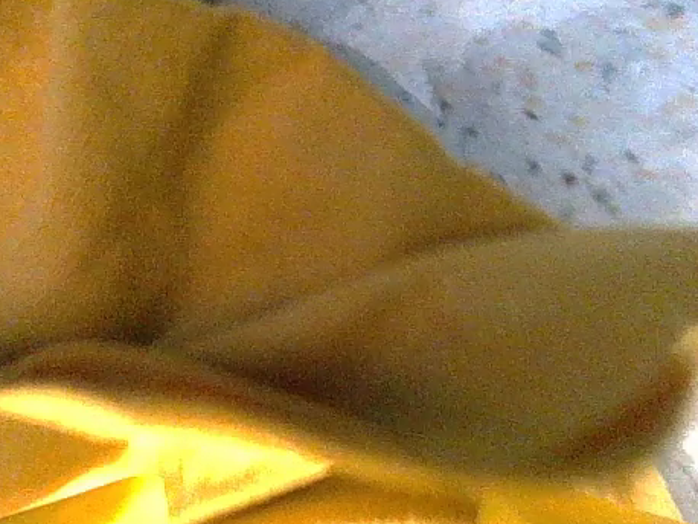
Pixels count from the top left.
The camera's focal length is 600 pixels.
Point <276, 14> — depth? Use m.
0.091 metres
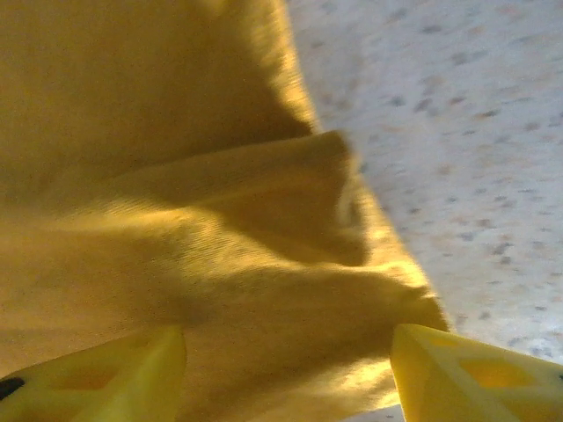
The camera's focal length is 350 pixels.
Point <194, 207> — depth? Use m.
0.088 metres
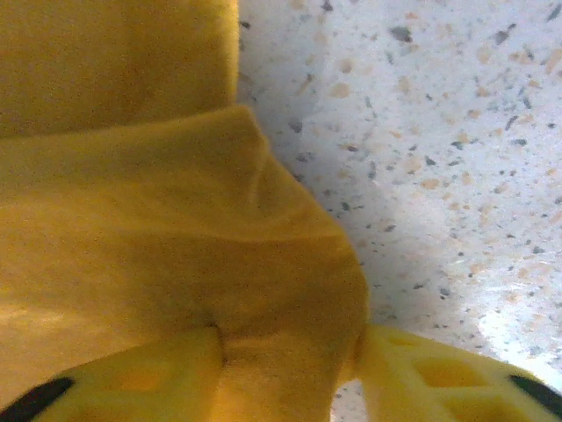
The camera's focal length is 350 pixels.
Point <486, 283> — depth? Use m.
0.094 metres
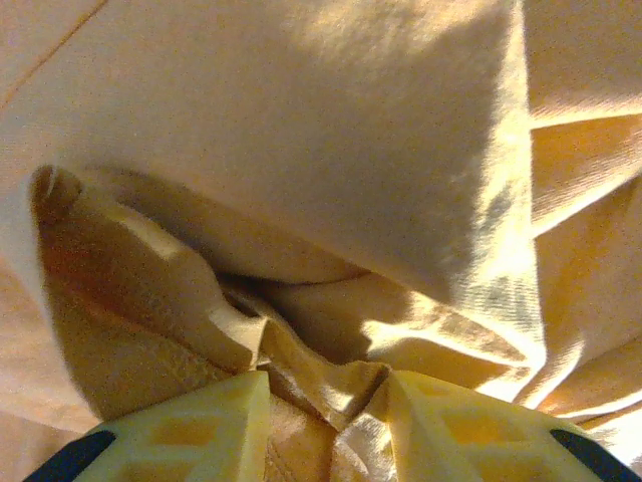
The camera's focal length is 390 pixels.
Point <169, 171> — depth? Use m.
0.076 metres
